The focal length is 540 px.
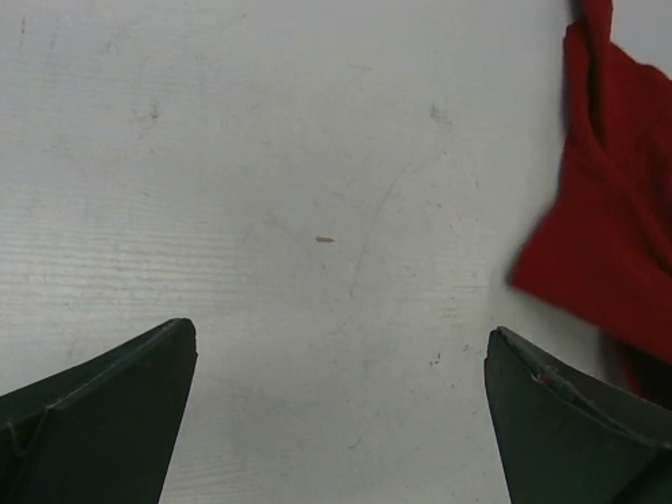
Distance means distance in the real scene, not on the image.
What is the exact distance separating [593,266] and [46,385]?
39.2cm

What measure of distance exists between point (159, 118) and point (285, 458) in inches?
8.35

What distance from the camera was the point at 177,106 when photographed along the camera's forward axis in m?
0.319

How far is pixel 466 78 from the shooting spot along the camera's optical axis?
0.398m

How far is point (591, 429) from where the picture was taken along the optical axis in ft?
0.257

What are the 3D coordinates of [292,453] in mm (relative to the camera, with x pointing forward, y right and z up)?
(316, -26, -121)

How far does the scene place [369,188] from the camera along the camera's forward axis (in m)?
0.357

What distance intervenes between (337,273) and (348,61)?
0.471 ft

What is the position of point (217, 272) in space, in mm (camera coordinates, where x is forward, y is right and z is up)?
(315, -69, -12)

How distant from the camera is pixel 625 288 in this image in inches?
15.54

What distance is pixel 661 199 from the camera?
0.441 metres

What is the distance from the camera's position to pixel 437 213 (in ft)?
1.226

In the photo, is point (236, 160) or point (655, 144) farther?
point (655, 144)

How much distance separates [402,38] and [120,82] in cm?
19.2

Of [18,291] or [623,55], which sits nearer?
[18,291]

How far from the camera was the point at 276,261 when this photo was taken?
328 mm

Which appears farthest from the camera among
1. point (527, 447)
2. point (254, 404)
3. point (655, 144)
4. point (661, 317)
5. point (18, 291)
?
point (655, 144)

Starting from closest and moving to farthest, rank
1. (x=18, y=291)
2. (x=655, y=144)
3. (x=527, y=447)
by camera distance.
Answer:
(x=527, y=447), (x=18, y=291), (x=655, y=144)

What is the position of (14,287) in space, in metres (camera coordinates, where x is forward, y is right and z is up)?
(0.277, -0.165, -0.018)

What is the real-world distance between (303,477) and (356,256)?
14.0cm

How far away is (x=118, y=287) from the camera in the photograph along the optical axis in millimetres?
295

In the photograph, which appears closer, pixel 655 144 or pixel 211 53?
pixel 211 53

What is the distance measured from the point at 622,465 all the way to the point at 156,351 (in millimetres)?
97
